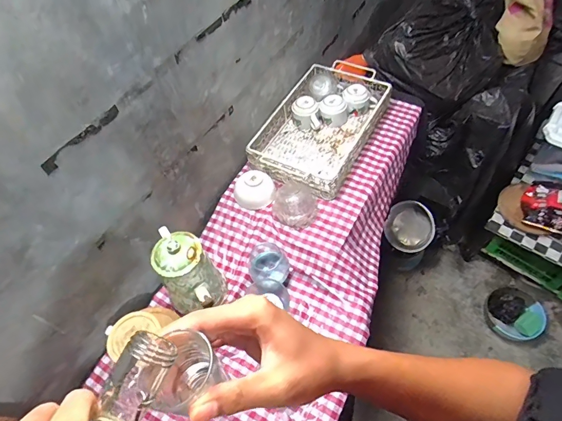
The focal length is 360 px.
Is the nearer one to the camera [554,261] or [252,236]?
[252,236]

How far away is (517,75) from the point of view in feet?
3.880

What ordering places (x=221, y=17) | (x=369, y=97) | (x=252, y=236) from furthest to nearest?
(x=369, y=97)
(x=252, y=236)
(x=221, y=17)

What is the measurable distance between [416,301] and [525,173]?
0.664 meters

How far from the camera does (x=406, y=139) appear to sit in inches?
41.94

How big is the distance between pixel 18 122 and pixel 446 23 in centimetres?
110.8

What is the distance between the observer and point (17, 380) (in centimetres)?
62.5

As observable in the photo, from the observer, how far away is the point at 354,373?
0.913 ft

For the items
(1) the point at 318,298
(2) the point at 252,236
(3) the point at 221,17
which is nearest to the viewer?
(3) the point at 221,17

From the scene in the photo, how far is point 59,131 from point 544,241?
56.51 inches

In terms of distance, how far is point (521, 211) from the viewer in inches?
50.33

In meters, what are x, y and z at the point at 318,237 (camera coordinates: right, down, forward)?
(0.091, 0.065, 0.875)

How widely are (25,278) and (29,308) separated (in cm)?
6.2

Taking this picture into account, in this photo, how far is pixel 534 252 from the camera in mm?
1282

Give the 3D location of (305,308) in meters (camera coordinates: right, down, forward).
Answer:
(0.056, 0.220, 0.812)

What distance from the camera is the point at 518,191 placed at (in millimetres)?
1343

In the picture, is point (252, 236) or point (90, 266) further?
point (252, 236)

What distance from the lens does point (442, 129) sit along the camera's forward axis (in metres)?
1.192

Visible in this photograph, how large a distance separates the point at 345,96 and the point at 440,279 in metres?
0.989

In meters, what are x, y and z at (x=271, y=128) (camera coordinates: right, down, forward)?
(-0.028, -0.240, 1.064)

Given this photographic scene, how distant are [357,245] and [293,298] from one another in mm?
214

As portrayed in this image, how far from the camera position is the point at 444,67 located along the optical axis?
1086 millimetres

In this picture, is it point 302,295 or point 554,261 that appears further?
point 554,261
